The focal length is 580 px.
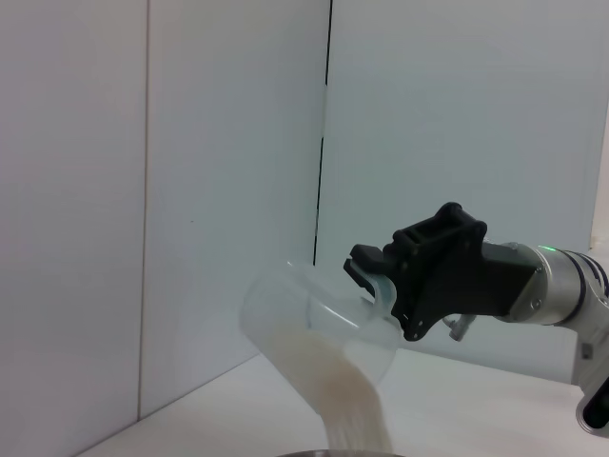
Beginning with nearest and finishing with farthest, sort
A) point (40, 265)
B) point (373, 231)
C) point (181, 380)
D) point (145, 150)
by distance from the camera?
point (40, 265)
point (145, 150)
point (181, 380)
point (373, 231)

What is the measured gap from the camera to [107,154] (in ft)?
1.74

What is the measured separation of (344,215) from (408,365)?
0.25 m

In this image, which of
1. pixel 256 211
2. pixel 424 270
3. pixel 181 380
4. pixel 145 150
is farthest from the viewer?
pixel 256 211

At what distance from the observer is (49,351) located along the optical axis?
1.645 ft

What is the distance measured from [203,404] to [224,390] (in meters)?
0.04

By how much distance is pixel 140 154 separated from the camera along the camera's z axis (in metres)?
0.57

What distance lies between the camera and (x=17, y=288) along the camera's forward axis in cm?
46.6

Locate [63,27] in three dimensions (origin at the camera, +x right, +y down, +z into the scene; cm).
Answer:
(-19.1, -16.6, 47.7)

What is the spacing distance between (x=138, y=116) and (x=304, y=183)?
367mm

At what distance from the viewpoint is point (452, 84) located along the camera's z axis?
830 millimetres

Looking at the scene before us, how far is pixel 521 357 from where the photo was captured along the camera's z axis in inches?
32.47

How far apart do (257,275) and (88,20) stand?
0.40 m

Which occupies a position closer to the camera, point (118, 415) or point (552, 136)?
point (118, 415)

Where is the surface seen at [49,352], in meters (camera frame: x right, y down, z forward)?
(-0.213, 0.104, 0.501)

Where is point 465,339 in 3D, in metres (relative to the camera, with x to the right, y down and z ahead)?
(0.246, 0.159, 0.856)

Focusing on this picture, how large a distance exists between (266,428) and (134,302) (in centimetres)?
19.3

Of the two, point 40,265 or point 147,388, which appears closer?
point 40,265

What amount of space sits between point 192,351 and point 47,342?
8.38 inches

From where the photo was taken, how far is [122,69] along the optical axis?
0.54 metres

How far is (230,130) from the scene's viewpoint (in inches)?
27.54

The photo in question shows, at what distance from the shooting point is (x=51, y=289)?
0.50 m

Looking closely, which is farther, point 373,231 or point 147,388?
point 373,231
